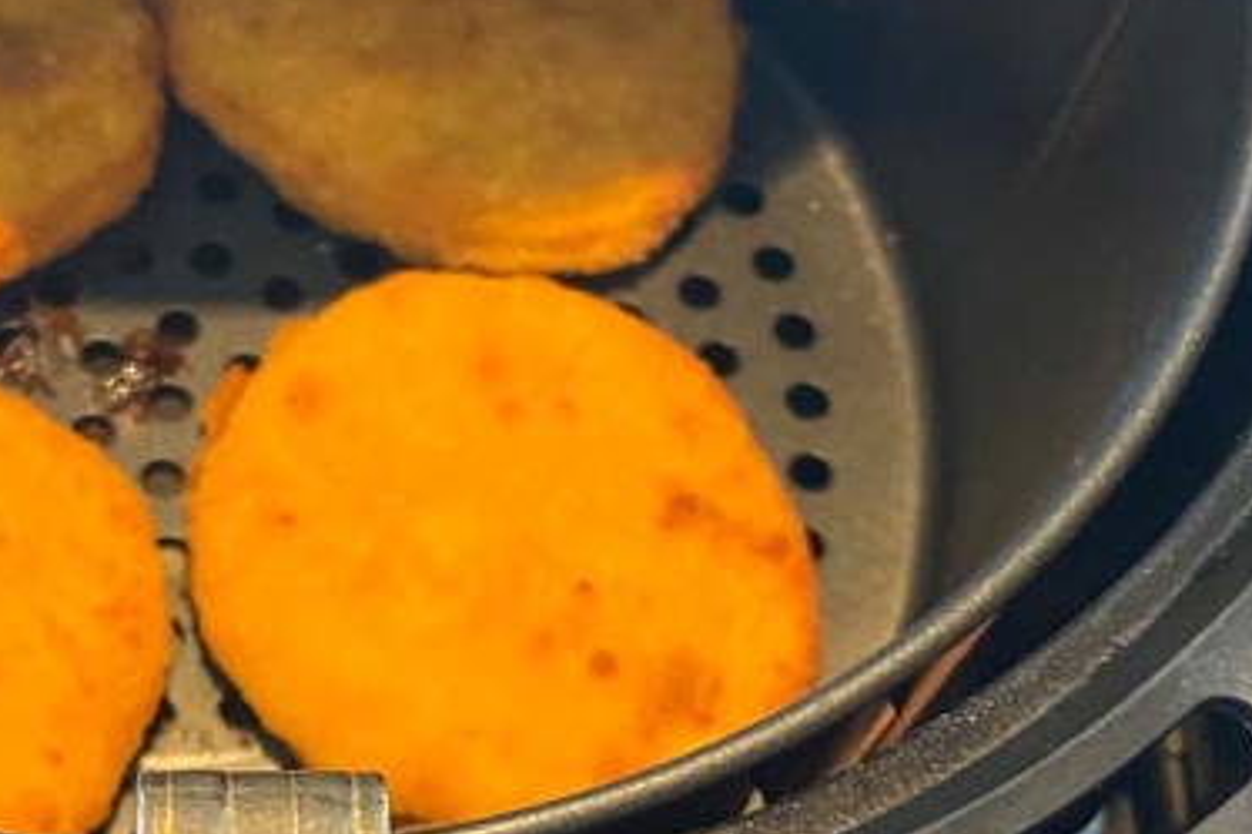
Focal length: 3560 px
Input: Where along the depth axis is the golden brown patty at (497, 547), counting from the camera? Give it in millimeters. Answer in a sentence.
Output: That's 384 mm.
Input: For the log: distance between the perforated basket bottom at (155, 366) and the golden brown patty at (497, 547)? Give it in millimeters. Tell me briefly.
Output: roughly 63 mm
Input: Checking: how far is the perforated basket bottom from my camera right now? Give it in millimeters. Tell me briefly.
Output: Maybe 428 mm.
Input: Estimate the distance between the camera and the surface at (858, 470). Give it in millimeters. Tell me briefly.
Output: About 424 mm from the camera.
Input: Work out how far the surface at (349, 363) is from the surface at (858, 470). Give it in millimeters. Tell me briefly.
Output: Roughly 68 mm.
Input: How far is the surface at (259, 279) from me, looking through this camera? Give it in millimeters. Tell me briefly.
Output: Estimated at 436 mm.
